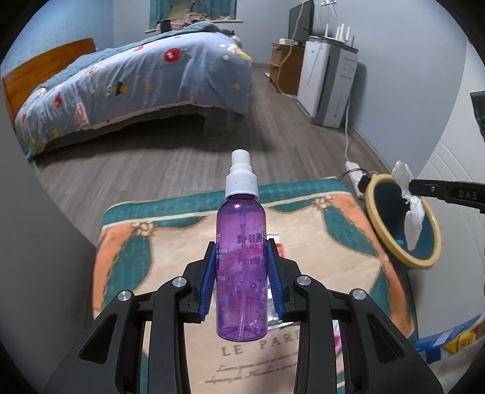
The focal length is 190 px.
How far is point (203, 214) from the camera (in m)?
0.310
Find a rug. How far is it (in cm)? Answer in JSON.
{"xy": [320, 229], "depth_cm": 30.5}
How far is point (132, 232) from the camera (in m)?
0.277
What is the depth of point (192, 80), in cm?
65.2
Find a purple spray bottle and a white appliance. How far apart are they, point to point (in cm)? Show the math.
Purple spray bottle: pixel (241, 264), depth: about 9.9 cm
White appliance: pixel (329, 67), depth: about 80.4 cm
Gap across the image: about 95.8 cm
Depth gap = 80.4 - 9.9 = 70.5 cm
Total distance = sqrt(gap across the image^2 + depth gap^2) = sqrt(95.8^2 + 70.5^2) = 118.9 cm
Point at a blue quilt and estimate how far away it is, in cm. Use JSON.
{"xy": [202, 68], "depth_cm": 62.6}
